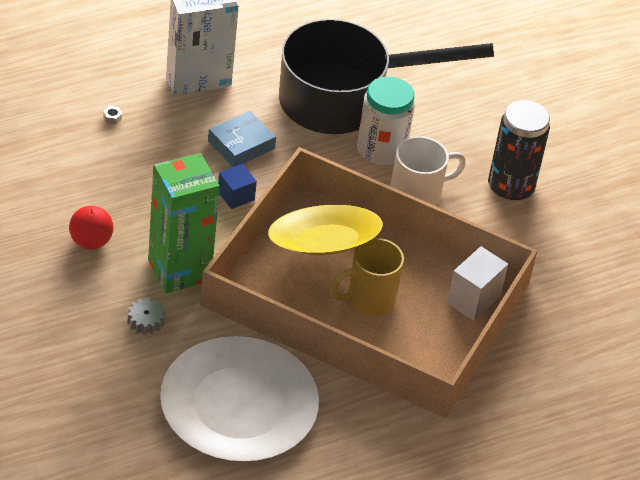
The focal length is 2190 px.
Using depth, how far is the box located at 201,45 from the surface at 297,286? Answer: 0.45 meters
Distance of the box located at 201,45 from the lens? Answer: 3.44 meters
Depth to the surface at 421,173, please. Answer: 3.32 meters
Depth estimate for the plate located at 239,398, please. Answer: 3.09 meters
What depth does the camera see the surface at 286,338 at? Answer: 3.16 meters
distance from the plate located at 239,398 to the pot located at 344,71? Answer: 0.71 meters
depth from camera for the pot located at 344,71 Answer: 3.57 meters
